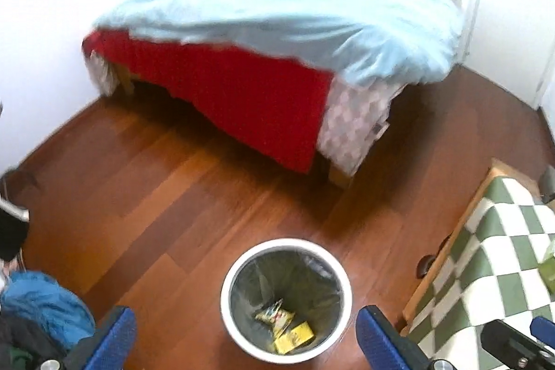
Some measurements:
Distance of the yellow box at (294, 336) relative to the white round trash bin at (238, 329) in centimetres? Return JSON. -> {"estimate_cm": 24.3}
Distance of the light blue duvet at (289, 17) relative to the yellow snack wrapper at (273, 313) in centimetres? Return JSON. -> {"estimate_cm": 78.2}
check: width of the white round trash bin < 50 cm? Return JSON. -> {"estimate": true}
